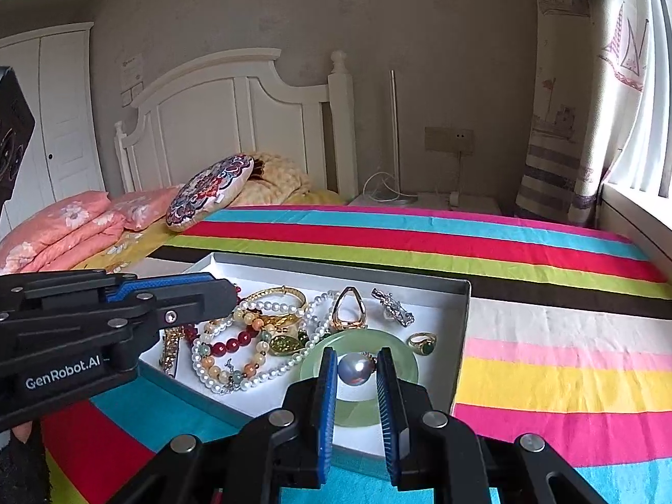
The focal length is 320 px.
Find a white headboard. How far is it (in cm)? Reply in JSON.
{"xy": [229, 112], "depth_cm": 117.8}
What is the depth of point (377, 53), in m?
0.932
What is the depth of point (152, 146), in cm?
140.4
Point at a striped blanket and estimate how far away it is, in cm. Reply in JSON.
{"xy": [556, 379], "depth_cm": 19.4}
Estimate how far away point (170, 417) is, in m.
0.189
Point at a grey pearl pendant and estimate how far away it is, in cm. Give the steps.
Pixel: (355, 370)
Edge pixels: (356, 352), (356, 386)
Apparent size = 386 − 352 = 34 px
True size ≈ 1.4 cm
Depth = focal length × true size ÷ apparent size = 320 × 1.4 ÷ 34 = 13.2 cm
